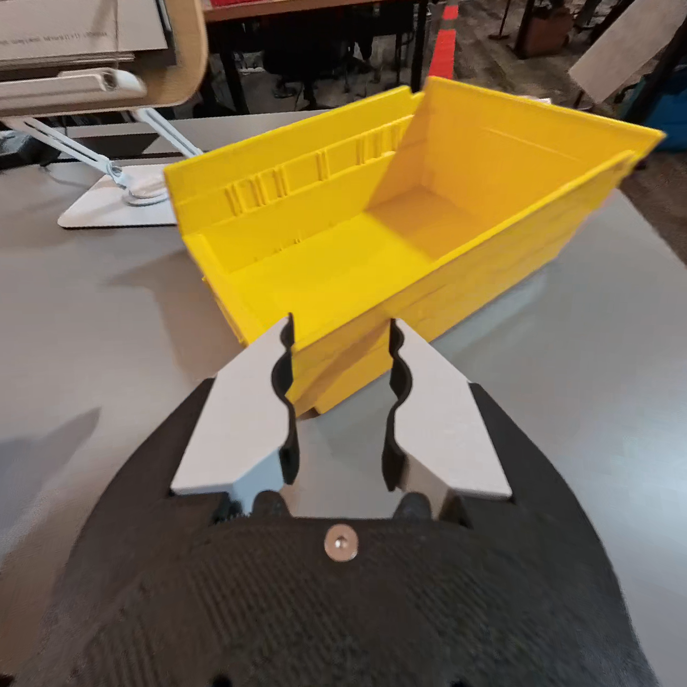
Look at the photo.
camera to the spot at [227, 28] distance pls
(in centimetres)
around 133.4 centimetres
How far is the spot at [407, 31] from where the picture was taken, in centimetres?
around 125.9 centimetres
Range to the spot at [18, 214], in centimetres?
around 41.4 centimetres
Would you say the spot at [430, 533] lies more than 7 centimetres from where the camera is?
nope
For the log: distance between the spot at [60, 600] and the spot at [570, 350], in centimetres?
around 27.9 centimetres
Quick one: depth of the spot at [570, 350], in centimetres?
around 21.8 centimetres
